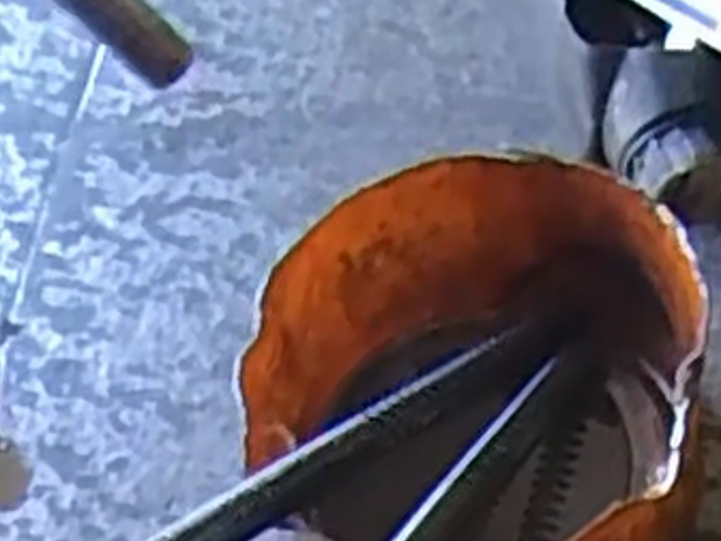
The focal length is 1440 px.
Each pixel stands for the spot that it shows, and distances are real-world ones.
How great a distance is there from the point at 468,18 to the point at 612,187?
254 mm

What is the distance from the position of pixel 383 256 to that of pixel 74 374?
169mm

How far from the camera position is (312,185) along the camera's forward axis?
75.1 centimetres

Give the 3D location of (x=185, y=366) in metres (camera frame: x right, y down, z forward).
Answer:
(-0.082, 0.045, 0.692)

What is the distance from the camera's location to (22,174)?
2.580 ft

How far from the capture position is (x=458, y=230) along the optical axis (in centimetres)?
63.1

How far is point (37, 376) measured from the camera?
2.310 ft

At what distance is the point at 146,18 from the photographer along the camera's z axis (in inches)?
11.88

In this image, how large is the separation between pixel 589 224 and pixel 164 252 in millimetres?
233

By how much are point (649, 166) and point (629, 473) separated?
0.136 metres

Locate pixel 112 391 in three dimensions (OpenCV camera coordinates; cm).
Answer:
(-11.5, 5.7, 69.1)

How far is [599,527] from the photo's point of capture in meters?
0.499

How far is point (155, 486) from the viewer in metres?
0.656

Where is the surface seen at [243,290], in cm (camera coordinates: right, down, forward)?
(-5.7, 1.0, 71.7)

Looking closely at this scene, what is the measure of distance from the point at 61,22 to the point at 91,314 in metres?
0.211

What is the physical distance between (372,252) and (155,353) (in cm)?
13.0

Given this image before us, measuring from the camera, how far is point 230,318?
0.710 meters

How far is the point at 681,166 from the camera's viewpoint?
622 millimetres
